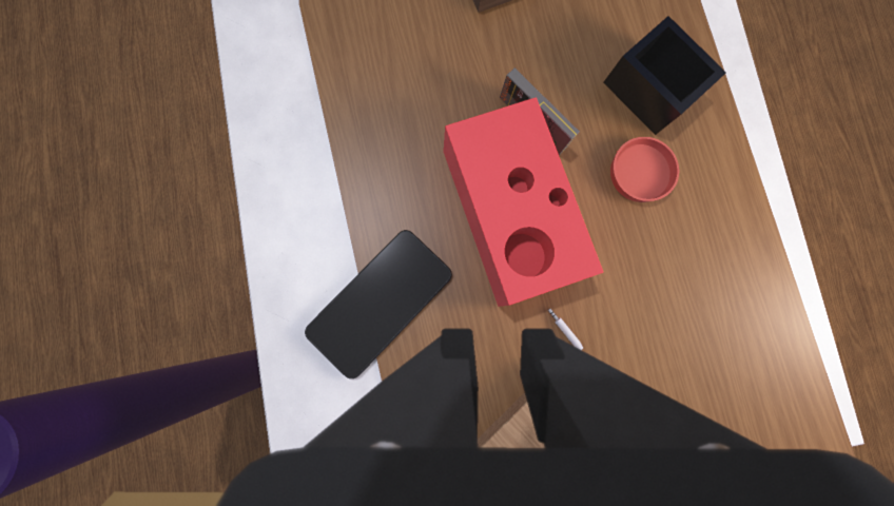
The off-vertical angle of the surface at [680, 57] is 0°.
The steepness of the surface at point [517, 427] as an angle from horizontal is 0°.
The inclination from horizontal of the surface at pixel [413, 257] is 0°.
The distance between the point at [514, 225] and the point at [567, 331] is 13.0 centimeters.
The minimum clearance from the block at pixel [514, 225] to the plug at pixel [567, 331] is 1.9 centimeters.
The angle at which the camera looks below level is 82°.
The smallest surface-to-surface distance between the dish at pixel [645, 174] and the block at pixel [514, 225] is 6.8 centimeters.
